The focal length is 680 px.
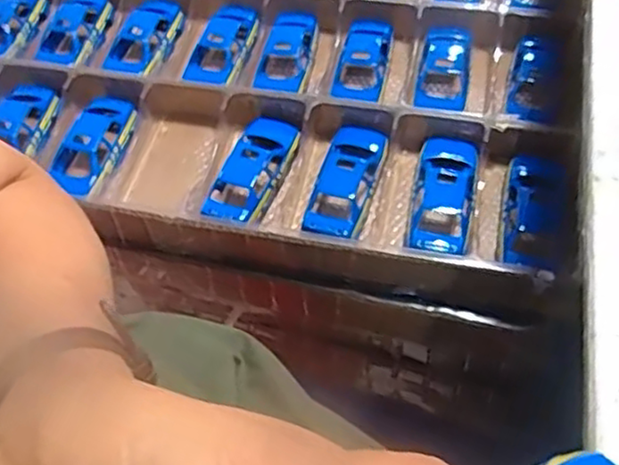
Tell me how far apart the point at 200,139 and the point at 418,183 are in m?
0.22

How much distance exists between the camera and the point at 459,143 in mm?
610

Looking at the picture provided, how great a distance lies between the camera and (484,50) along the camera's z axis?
2.300 ft

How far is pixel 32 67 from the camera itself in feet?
2.21

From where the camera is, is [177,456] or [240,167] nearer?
[177,456]

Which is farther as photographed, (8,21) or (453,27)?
(8,21)

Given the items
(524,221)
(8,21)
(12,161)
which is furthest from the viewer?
(8,21)

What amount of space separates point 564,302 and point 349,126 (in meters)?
0.24

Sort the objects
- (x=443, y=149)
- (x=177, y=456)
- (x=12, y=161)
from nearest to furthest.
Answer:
(x=177, y=456), (x=12, y=161), (x=443, y=149)

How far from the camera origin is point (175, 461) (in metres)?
0.14

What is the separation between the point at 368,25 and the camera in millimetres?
703

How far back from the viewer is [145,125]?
2.191 feet

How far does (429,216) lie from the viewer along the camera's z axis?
586mm

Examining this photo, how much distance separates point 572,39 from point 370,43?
0.20 metres

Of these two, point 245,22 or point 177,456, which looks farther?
point 245,22

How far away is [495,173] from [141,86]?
1.123ft

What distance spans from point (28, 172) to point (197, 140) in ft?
1.15

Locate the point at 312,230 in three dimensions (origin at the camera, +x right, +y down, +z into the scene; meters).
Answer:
(0.003, -0.002, 0.555)

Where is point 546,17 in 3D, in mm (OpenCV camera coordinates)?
(235, -213, 674)

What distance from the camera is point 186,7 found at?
742 millimetres

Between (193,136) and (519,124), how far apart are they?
30.7 cm

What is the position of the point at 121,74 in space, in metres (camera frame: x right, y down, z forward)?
(-0.183, -0.154, 0.664)

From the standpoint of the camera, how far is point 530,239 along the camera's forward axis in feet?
1.83
